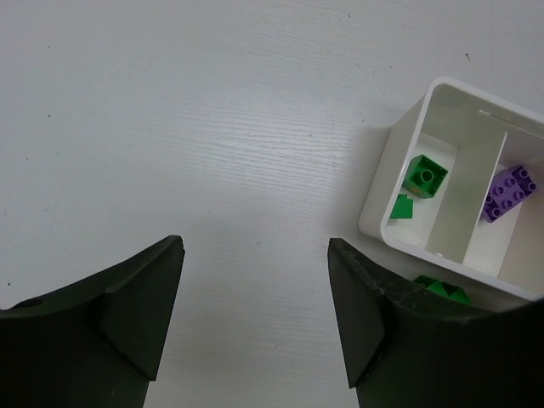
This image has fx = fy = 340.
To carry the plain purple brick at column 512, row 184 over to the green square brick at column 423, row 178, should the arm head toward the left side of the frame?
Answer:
yes
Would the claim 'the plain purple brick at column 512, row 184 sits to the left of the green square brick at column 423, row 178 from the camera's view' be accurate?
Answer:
no
